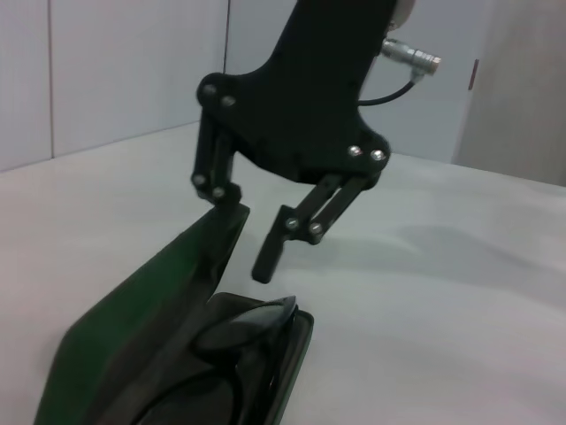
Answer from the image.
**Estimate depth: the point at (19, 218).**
44.0 cm

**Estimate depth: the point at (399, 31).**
78.7 cm

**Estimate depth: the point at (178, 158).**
65.9 cm

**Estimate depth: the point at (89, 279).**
36.6 cm

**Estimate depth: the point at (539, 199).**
68.4 cm

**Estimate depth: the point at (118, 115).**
66.9 cm

